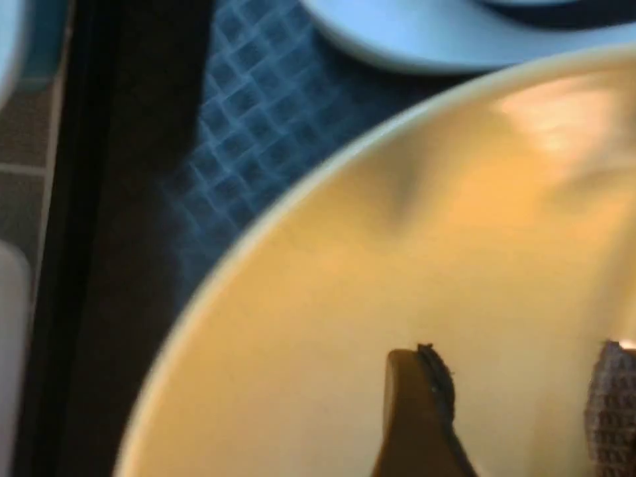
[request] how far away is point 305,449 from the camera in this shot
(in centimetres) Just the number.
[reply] 15.4
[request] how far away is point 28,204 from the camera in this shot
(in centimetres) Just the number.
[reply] 19.9
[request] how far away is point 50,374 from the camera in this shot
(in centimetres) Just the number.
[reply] 19.7
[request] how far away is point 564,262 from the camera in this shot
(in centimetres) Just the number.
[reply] 16.7
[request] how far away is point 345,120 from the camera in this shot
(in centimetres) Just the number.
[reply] 19.5
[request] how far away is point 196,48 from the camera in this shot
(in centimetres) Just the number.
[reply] 19.4
